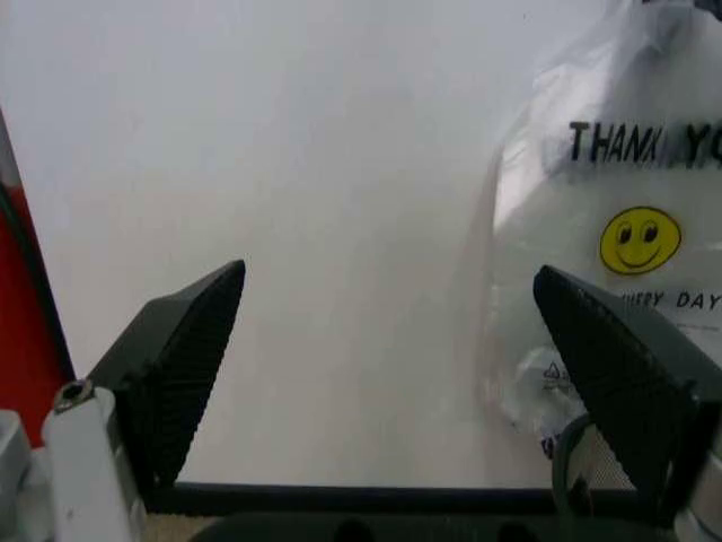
Input: Which of these is closer to the viewer: point (35, 382) or point (555, 85)?
Output: Point (555, 85) is closer to the camera.
